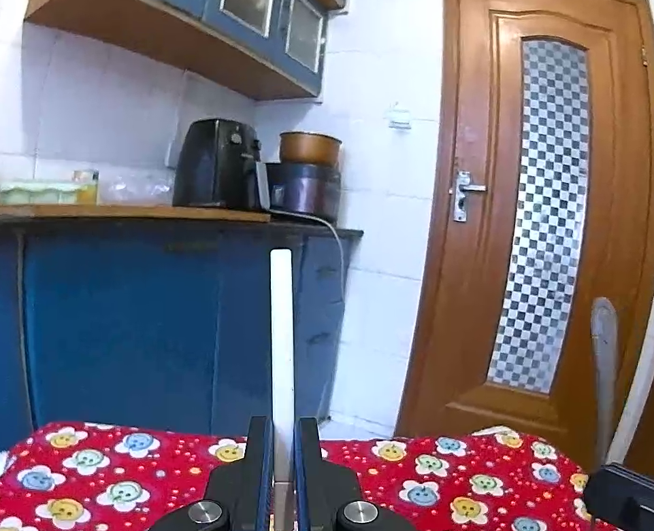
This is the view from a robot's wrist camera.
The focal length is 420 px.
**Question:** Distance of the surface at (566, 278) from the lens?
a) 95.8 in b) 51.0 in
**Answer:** b

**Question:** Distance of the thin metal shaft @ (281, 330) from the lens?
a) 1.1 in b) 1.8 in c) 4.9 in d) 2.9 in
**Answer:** c

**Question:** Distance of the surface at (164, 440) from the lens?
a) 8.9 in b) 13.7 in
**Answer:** b

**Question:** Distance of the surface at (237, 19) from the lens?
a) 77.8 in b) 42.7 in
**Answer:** b

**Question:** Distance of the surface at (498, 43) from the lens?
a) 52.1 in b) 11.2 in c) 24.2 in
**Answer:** a

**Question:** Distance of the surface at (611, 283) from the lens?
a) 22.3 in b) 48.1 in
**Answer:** b

